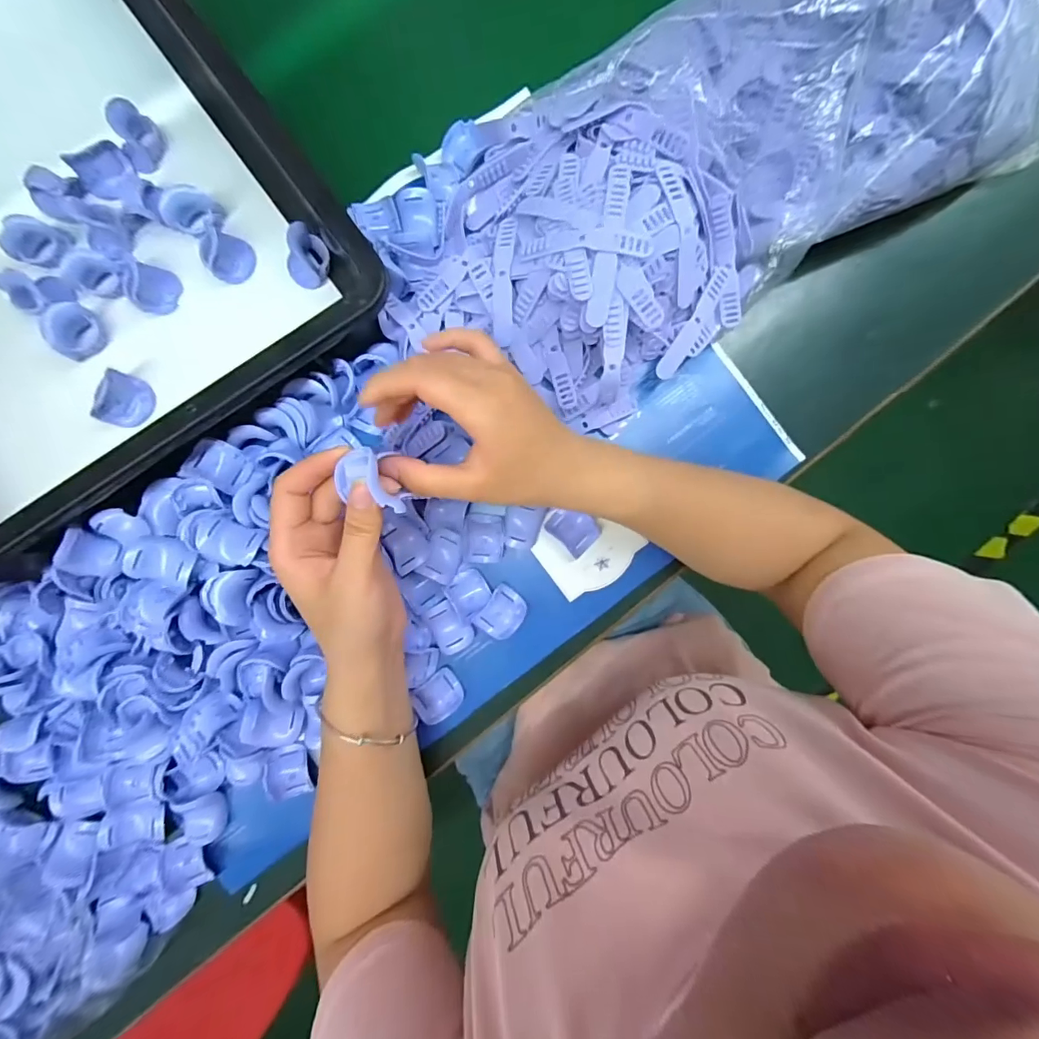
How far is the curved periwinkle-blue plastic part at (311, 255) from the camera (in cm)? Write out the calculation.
Endpoints: (304, 222), (306, 289)
True size ~ 4.9 cm
Apparent size = sqrt((306 - 304)**2 + (289 - 222)**2) = 67 px
Focal length ~ 470 px
Distance = focal length * true size / apparent size = 470 * 4.9 / 67 = 34.4 cm
